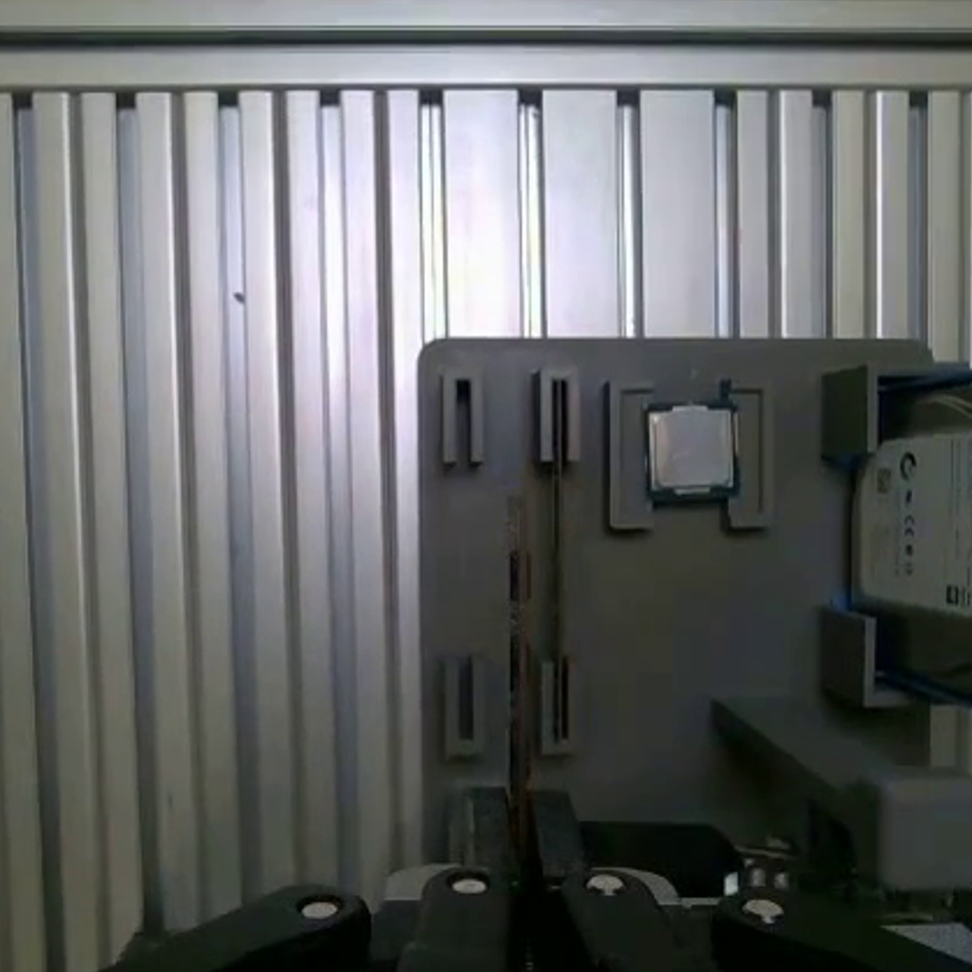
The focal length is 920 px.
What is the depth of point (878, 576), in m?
0.34
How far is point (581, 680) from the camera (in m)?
0.36
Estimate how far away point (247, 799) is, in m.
0.36
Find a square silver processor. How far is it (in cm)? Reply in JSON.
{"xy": [690, 437], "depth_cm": 34.9}
